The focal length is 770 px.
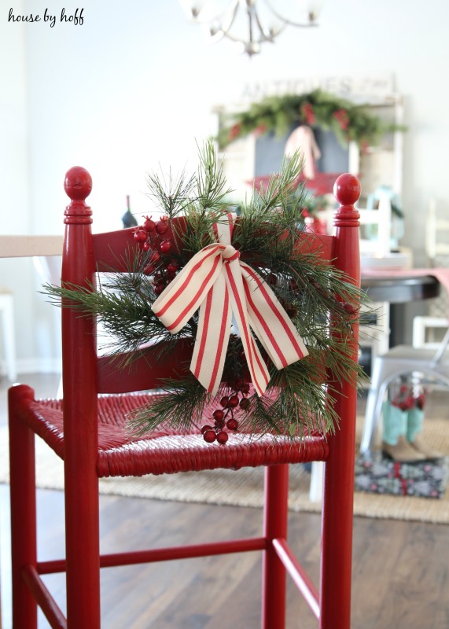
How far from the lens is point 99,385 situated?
2.87 ft

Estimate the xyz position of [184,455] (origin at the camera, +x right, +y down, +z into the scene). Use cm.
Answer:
(-5, 17, 93)

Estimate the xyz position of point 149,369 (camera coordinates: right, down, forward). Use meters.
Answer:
(-0.09, 0.06, 0.87)

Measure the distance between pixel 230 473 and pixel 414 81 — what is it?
8.56 feet

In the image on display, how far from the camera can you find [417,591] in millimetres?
1746

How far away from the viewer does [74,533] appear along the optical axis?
881mm

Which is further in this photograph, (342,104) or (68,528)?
(342,104)

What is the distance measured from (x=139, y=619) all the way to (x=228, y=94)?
3.45 m

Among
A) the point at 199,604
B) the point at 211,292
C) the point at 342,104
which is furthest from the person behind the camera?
the point at 342,104

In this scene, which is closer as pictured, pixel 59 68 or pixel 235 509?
pixel 235 509

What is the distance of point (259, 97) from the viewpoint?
14.4 feet

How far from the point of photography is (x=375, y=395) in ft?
8.30

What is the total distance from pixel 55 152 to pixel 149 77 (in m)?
0.71

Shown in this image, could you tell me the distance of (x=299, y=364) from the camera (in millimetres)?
878

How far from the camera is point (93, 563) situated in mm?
887

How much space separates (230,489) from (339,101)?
250cm

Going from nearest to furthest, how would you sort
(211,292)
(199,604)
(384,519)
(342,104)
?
(211,292)
(199,604)
(384,519)
(342,104)

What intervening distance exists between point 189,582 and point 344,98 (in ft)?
10.4

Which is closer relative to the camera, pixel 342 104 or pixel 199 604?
pixel 199 604

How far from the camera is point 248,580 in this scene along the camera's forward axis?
1.79m

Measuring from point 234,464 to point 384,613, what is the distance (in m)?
0.90

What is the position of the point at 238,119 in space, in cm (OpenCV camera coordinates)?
(8, -109, 433)

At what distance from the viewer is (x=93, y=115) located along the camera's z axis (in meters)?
4.59
